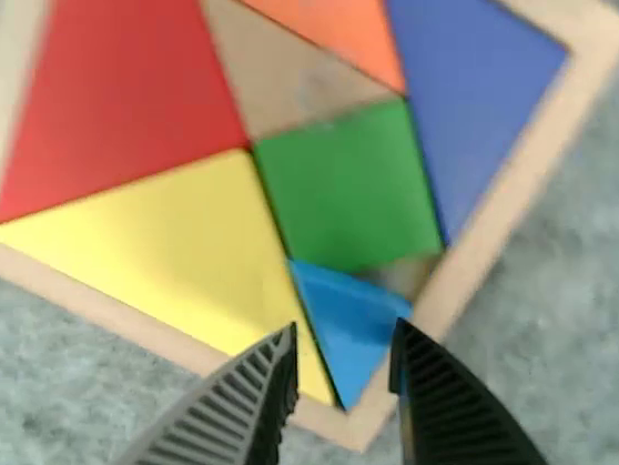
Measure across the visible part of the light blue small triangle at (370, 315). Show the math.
Real span ≈ 2.6 cm
Endpoints: (316, 336), (408, 301)
Span in pixels = sqrt((408 - 316)^2 + (336 - 301)^2) = 98 px
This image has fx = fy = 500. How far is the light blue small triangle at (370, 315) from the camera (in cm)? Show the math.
Depth = focal length * real span / span in pixels = 500 * 2.6 / 98 = 13.3 cm
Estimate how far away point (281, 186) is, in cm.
12.4
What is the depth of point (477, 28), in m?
0.112
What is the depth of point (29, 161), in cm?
12.5
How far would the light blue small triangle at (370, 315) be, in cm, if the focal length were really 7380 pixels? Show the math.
Depth = focal length * real span / span in pixels = 7380 * 2.6 / 98 = 195.8 cm
